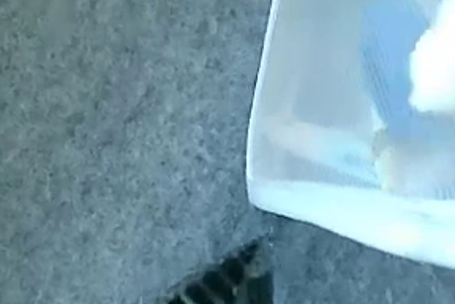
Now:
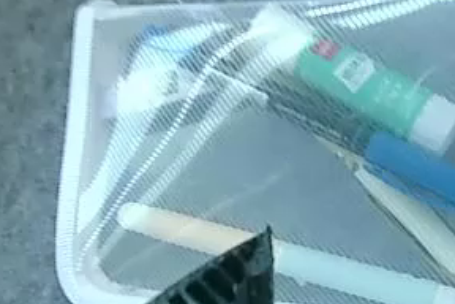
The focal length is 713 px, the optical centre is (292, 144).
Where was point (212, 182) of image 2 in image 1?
hidden
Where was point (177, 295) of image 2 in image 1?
on the gripper
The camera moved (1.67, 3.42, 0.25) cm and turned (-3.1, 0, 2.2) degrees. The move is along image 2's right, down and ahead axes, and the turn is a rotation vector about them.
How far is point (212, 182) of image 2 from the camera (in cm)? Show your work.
Match in image 1: hidden, so can't triangulate
Estimated depth ≈ 28.6 cm
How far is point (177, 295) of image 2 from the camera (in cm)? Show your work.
Match in image 1: it moves with the camera, so can't triangulate
Estimated depth ≈ 11.6 cm
